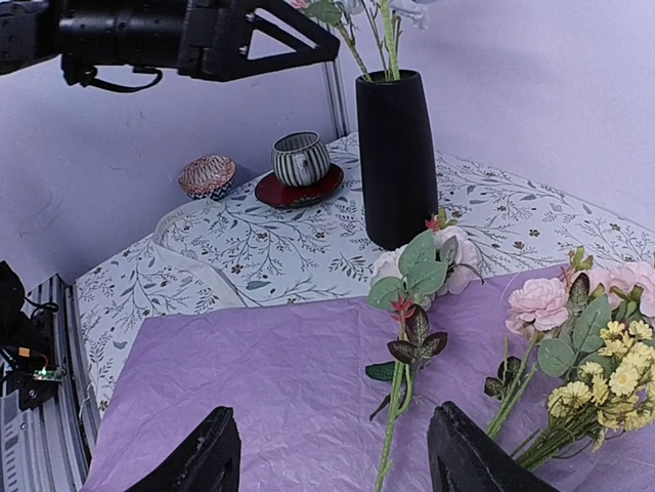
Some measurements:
Would the NumPy slice img[:, img.shape[1] // 2:] include the small patterned bowl @ (208, 178)?
no
Sorting objects by depth in ascending order, with depth measured from the camera, which comes last, the tall matte black tapered vase or the striped cup?
the striped cup
